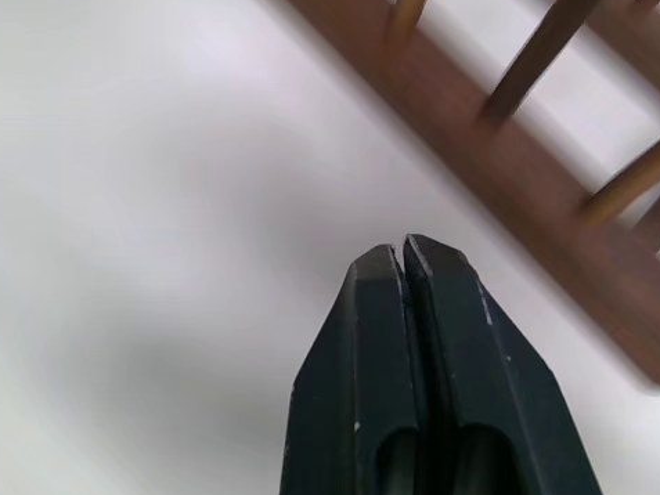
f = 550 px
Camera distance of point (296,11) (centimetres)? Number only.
16.2

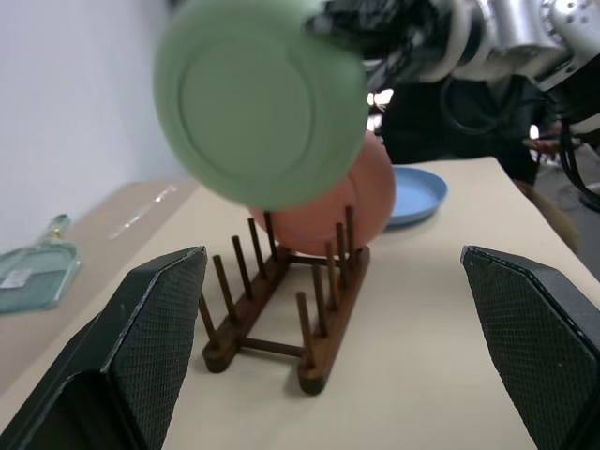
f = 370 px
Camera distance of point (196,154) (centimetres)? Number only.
30.8

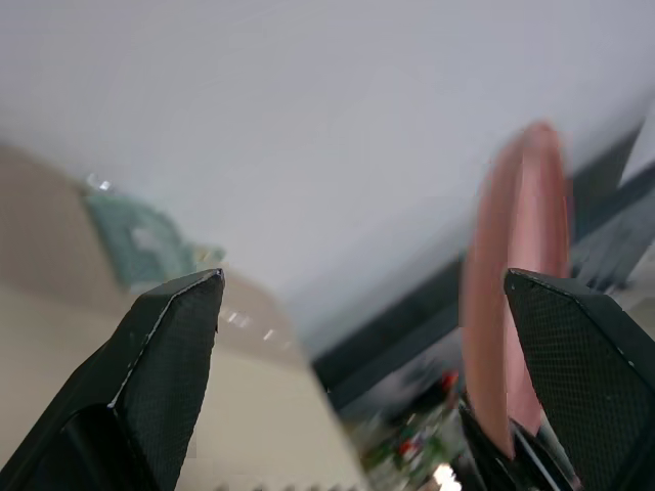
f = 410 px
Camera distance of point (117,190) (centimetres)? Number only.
51.2

